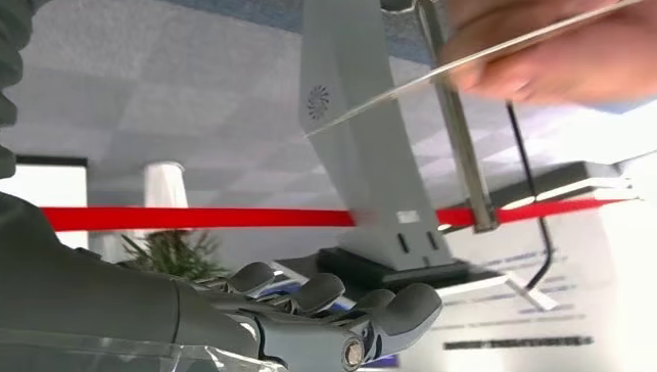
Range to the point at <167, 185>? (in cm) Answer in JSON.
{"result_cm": 276.3}
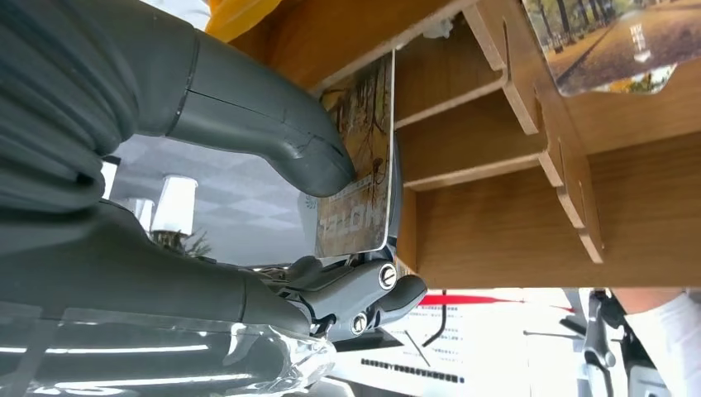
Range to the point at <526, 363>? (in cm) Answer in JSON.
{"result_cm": 420.3}
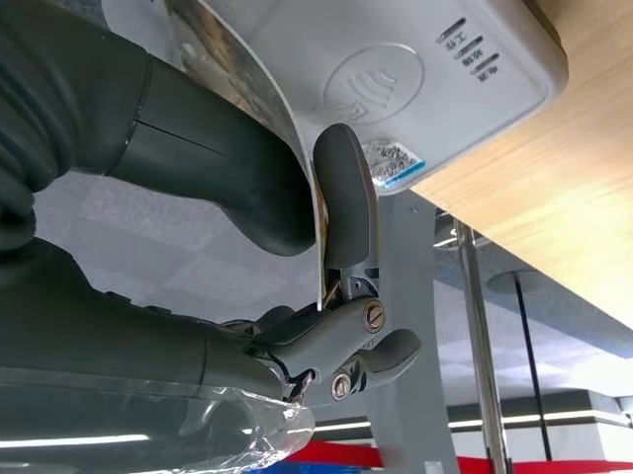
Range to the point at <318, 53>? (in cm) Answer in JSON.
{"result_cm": 13.4}
